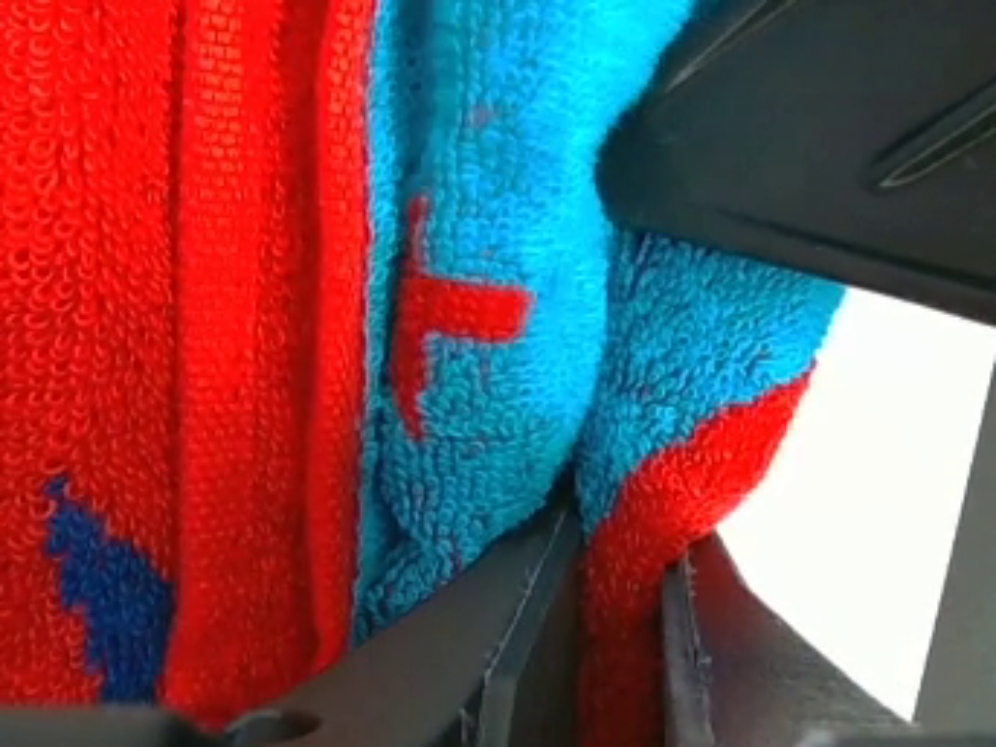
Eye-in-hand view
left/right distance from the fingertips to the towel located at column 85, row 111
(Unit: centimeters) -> 4.0 cm to the left.
